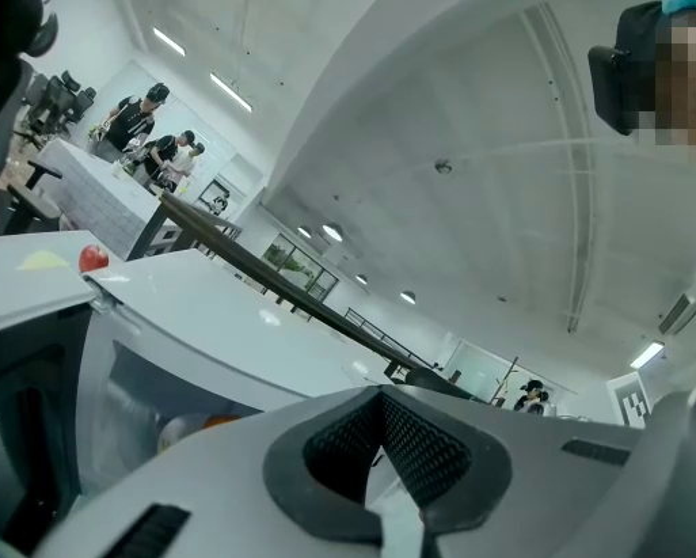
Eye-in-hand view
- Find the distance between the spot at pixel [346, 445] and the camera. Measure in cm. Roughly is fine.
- Maybe 7 cm.
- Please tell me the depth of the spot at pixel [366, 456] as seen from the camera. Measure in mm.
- That's 84 mm.
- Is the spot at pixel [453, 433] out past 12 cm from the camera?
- no
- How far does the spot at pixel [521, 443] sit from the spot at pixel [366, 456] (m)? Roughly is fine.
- About 0.07 m.
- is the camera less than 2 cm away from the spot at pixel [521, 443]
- no
